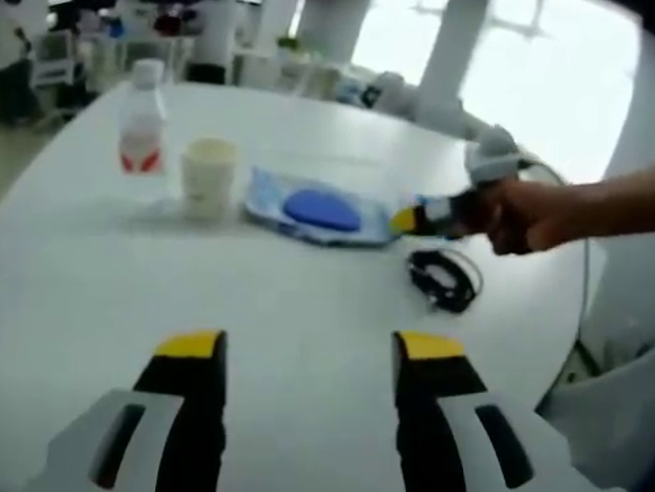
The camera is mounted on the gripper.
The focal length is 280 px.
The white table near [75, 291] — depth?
6.6 inches
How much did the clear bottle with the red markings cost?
I can't tell what the bottle cost from this photo.
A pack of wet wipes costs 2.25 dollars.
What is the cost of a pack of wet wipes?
A pack of wet wipes costs 2.25 dollars.
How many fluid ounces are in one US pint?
There are 16 US fluid ounces in one US pint.
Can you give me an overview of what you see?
I see a white table holding a bottle, a pale cup, a blue packet with a darker blue oval on it, and a coiled black cable. A person's hand reaches in from the right holding a device with a yellow tip, and my own yellow-tipped gripper fingers are at the bottom. Bright windows and a blurry room with furniture are in the background.
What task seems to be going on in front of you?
Someone seems to be using a yellow-tipped device to handle or reach for items on the table, though the exact goal isn't clear.
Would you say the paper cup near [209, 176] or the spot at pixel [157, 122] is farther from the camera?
the paper cup near [209, 176]
